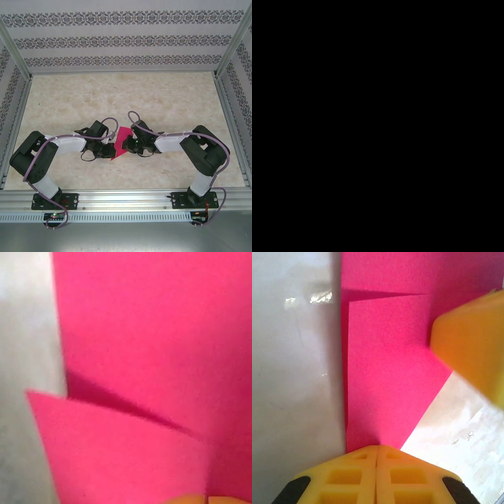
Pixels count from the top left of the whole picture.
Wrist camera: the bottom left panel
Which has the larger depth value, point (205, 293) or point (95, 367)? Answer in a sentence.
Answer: That's point (95, 367).
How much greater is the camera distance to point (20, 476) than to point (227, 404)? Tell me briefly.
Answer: Looks like 0.072 meters.
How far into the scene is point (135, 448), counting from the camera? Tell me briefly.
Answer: Approximately 0.106 meters.
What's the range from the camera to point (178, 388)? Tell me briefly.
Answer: About 0.090 meters from the camera.
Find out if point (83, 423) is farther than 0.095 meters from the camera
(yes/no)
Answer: Yes
